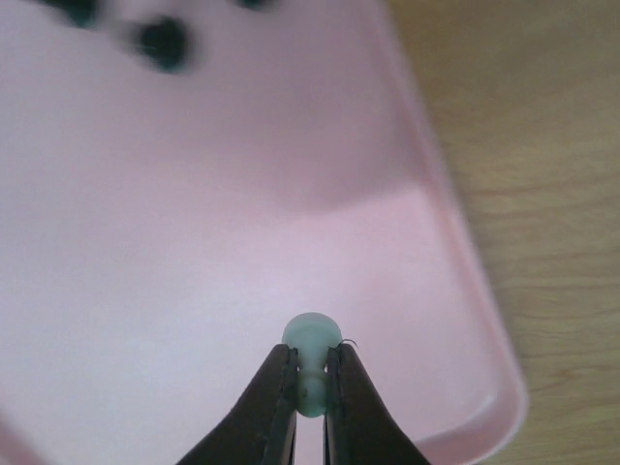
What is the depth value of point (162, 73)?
~11.7 centimeters
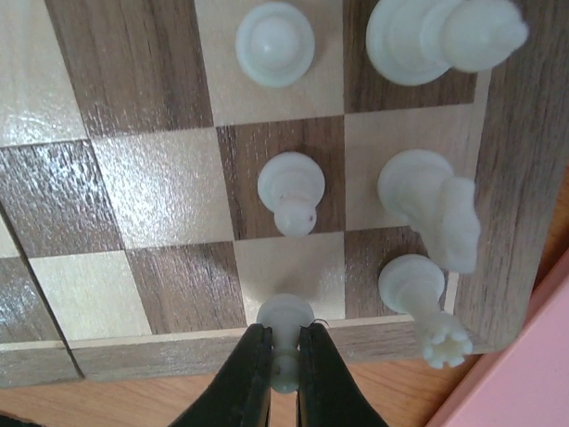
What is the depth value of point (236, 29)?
~7.6 centimeters
